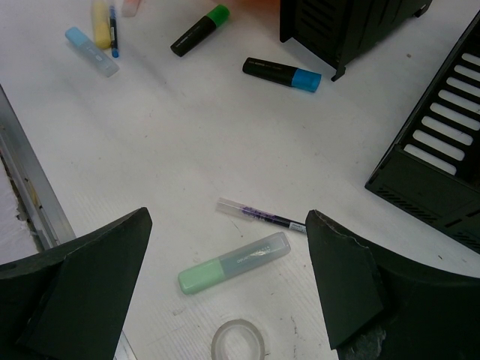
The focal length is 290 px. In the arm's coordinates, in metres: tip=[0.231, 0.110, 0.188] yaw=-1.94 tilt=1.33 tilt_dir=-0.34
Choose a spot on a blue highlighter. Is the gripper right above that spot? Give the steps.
Blue highlighter: pixel (287, 75)
Going straight down, the gripper lands at: (247, 268)
Offset right in the image ≈ 0.053 m
Offset up in the image ≈ 0.243 m
Image right, in the arm's axes = (cos(yaw), sin(yaw)) = (cos(-1.94), sin(-1.94)) = (-0.361, -0.933)
Image up, in the arm's axes = (-sin(yaw), cos(yaw)) = (0.933, -0.361)
Move = offset right · image right + offset up · image up = 0.053 · (-0.361, -0.933) + 0.243 · (0.933, -0.361) = (0.208, -0.137) m
Target = tip + move = (0.231, 0.110) + (0.208, -0.137) = (0.439, -0.027) m
Distance to move = √(0.208² + (-0.137)²) = 0.249 m
Lined up (within 0.02 m)? 0.249 ≥ 0.02, so no
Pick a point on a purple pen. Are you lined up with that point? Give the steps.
Purple pen: pixel (235, 209)
Going straight down, the gripper lands at: (247, 268)
Offset right in the image ≈ -0.014 m
Offset up in the image ≈ 0.067 m
Image right, in the arm's axes = (cos(yaw), sin(yaw)) = (cos(-1.94), sin(-1.94)) = (-0.361, -0.933)
Image up, in the arm's axes = (-sin(yaw), cos(yaw)) = (0.933, -0.361)
Move = offset right · image right + offset up · image up = -0.014 · (-0.361, -0.933) + 0.067 · (0.933, -0.361) = (0.068, -0.011) m
Target = tip + move = (0.231, 0.110) + (0.068, -0.011) = (0.299, 0.099) m
Distance to move = √(0.068² + (-0.011)²) = 0.069 m
Lined up (within 0.02 m)? 0.069 ≥ 0.02, so no
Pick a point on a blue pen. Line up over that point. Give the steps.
Blue pen: pixel (114, 37)
Going straight down, the gripper lands at: (247, 268)
Offset right in the image ≈ -0.208 m
Offset up in the image ≈ 0.349 m
Image right, in the arm's axes = (cos(yaw), sin(yaw)) = (cos(-1.94), sin(-1.94)) = (-0.361, -0.933)
Image up, in the arm's axes = (-sin(yaw), cos(yaw)) = (0.933, -0.361)
Move = offset right · image right + offset up · image up = -0.208 · (-0.361, -0.933) + 0.349 · (0.933, -0.361) = (0.401, 0.068) m
Target = tip + move = (0.231, 0.110) + (0.401, 0.068) = (0.632, 0.178) m
Distance to move = √(0.401² + 0.068²) = 0.407 m
Lined up to begin with (within 0.02 m)? 0.407 ≥ 0.02, so no
